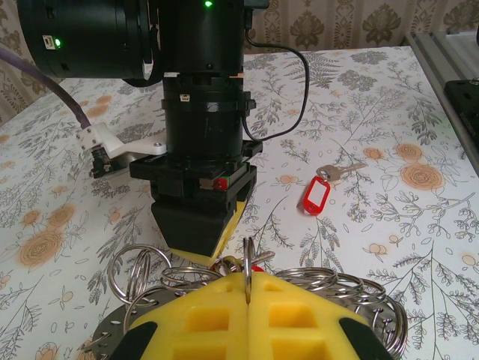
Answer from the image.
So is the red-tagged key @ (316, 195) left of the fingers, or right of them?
right
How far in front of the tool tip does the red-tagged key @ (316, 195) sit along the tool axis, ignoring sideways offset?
approx. 18.6 cm
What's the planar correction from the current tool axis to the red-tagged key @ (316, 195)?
right by 7.2 cm, down by 6.8 cm
